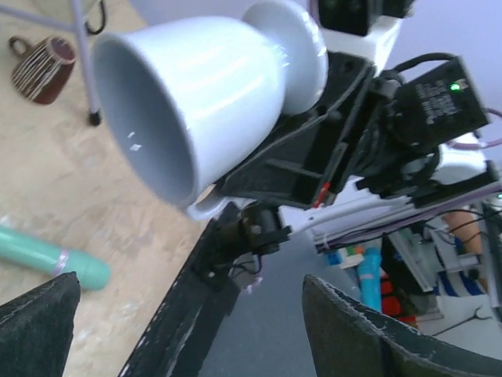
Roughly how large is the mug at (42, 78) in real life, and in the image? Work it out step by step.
Real span ~ 8.5 cm
Opposite edges: (42, 41), (42, 103)
Span in the image = 103 - 41 = 62 px
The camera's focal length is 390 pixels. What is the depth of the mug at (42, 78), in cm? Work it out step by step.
Depth = focal length * real span / span in the image = 390 * 8.5 / 62 = 53.5 cm
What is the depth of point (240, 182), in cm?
22.2
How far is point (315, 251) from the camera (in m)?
0.983
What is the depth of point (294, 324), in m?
0.814
